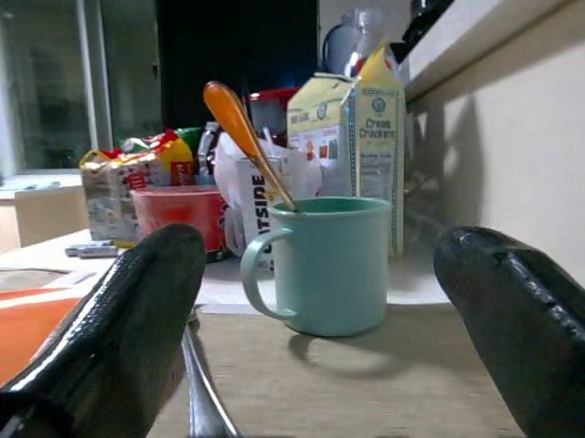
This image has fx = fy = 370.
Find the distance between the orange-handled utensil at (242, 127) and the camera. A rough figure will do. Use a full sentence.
The camera sees the orange-handled utensil at (242, 127) at a depth of 18 cm.
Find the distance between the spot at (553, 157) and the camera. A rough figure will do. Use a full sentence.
The camera sees the spot at (553, 157) at a depth of 23 cm.
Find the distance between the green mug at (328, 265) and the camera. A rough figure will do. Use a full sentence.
The camera sees the green mug at (328, 265) at a depth of 22 cm.
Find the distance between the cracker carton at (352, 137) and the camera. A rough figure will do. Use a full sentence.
The camera sees the cracker carton at (352, 137) at a depth of 37 cm.
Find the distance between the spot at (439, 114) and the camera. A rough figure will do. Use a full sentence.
The camera sees the spot at (439, 114) at a depth of 44 cm.
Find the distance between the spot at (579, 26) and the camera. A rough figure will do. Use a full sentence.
The camera sees the spot at (579, 26) at a depth of 20 cm.
